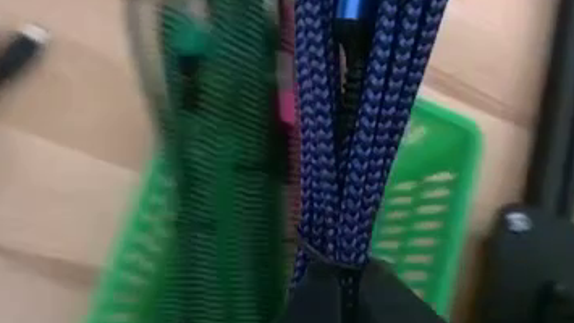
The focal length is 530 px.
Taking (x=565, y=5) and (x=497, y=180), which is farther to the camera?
(x=565, y=5)

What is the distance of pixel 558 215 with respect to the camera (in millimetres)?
256

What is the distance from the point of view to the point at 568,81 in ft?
0.92

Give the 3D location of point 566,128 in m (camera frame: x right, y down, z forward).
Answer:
(0.145, -0.017, 0.272)

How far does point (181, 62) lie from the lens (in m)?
0.17

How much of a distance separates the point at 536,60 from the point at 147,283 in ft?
0.79

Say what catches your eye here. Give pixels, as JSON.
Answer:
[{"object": "green mesh basket", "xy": [434, 204]}, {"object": "blue braided USB cable", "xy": [367, 49]}]

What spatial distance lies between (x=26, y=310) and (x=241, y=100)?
0.12 metres

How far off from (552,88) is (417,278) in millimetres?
147

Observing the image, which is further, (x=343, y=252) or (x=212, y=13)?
(x=212, y=13)

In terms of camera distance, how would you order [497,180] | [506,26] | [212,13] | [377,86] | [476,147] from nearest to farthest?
[377,86]
[212,13]
[476,147]
[497,180]
[506,26]

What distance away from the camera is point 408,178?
23.7 cm

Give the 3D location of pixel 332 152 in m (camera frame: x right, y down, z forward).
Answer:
(0.009, -0.002, 0.100)

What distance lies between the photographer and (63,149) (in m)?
0.22

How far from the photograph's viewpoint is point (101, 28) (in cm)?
24.0

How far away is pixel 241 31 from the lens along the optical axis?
0.17 metres

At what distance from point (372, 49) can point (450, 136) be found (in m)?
0.12

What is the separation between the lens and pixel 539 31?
0.994 ft
